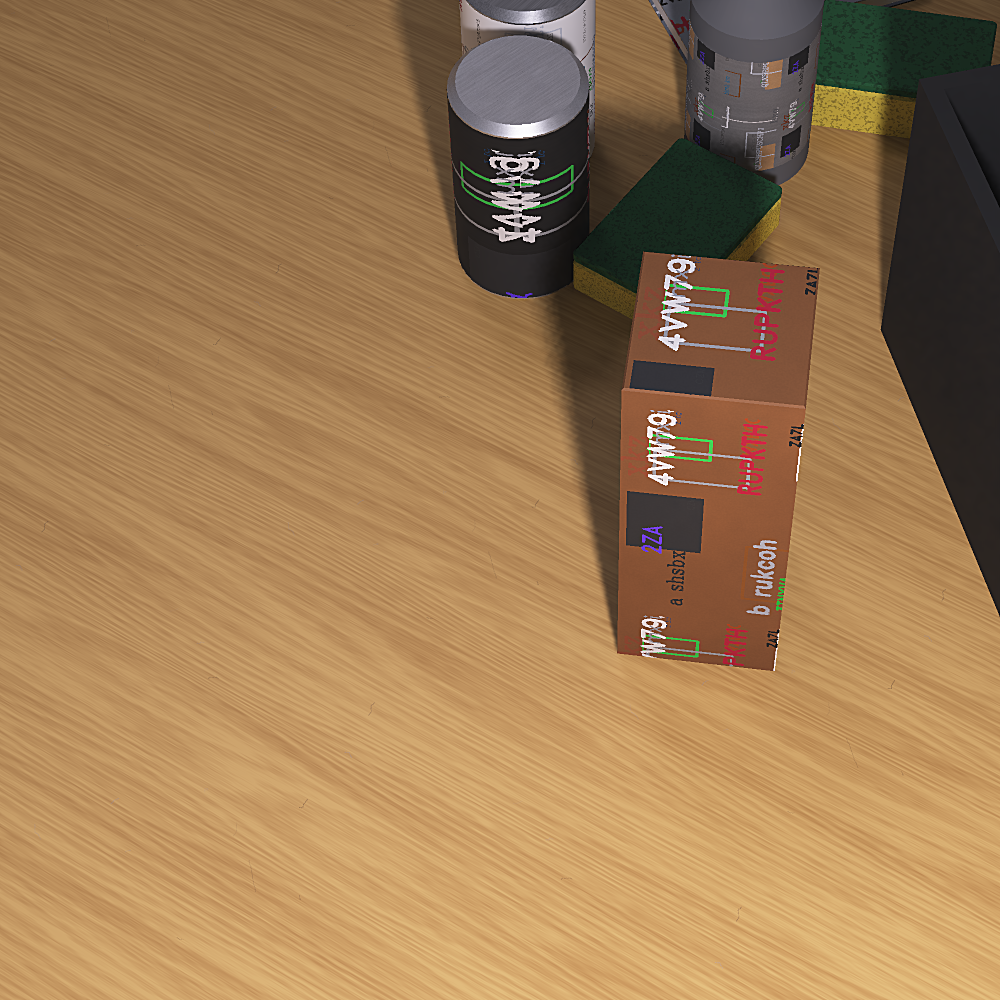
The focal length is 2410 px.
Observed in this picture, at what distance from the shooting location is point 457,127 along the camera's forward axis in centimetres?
111.7

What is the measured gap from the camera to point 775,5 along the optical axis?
1144 mm

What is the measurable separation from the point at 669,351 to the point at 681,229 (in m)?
0.267

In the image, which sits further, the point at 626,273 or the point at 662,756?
the point at 626,273

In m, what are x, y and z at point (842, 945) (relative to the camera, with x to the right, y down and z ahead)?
(0.141, 0.183, 0.992)

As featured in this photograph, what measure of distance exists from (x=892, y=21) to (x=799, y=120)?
0.299ft

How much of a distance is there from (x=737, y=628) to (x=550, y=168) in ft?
0.777

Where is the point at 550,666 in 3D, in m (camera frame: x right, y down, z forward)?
(0.022, 0.074, 1.074)

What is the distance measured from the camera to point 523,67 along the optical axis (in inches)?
44.10

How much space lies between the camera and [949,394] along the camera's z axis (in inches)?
42.90

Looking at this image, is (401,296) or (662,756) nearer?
(662,756)

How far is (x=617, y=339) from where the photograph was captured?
1.181m

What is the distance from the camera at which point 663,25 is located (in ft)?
4.285

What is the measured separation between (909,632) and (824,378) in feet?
0.484

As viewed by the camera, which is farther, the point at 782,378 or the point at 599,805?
the point at 599,805

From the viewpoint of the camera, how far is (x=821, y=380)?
3.815 feet

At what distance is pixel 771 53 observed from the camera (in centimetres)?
115.7

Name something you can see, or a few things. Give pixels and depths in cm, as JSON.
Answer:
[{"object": "box", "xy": [711, 456], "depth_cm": 94.6}, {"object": "sponge", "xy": [676, 220], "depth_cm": 118.8}]
